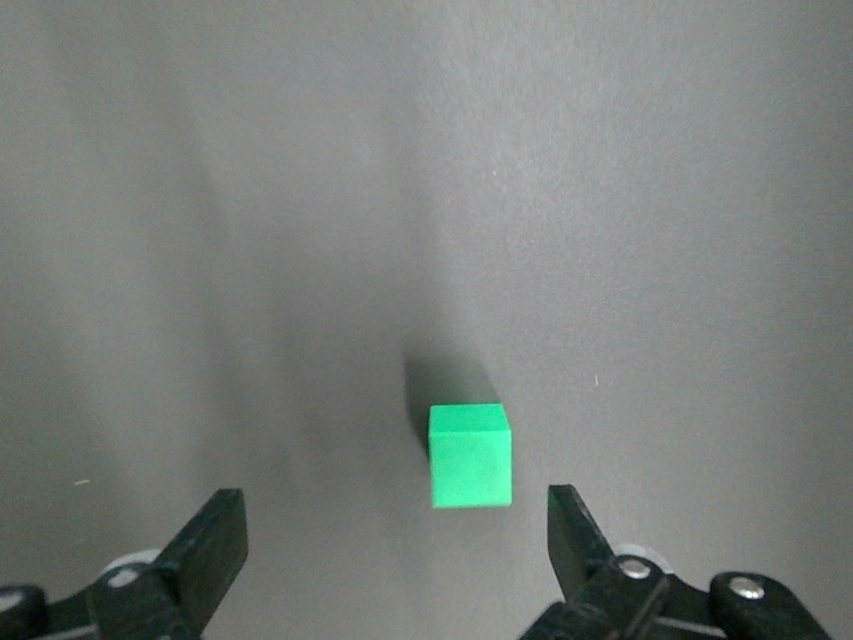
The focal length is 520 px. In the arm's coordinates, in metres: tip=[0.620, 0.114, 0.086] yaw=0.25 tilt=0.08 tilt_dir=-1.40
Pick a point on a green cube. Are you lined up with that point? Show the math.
Green cube: at (469, 434)
Going straight down, the gripper lands at: (410, 420)
Error right in the image: about 0.027 m
Error up in the image: about 0.006 m (measured parallel to the ground, though from here the point appears below the landing spot)
Image right, in the arm's axes = (cos(yaw), sin(yaw)) = (cos(0.25), sin(0.25)) = (0.969, 0.247)
Image up, in the arm's axes = (-sin(yaw), cos(yaw)) = (-0.247, 0.969)
Move = error right * image right + error up * image up = 0.027 * (0.969, 0.247) + 0.006 * (-0.247, 0.969) = (0.025, 0.012) m
New position = tip + move = (0.620, 0.114) + (0.025, 0.012) = (0.645, 0.126) m
Length of the move = sqrt(0.025^2 + 0.012^2) = 0.028 m
Lined up (within 0.02 m)? 0.028 >= 0.02, so no
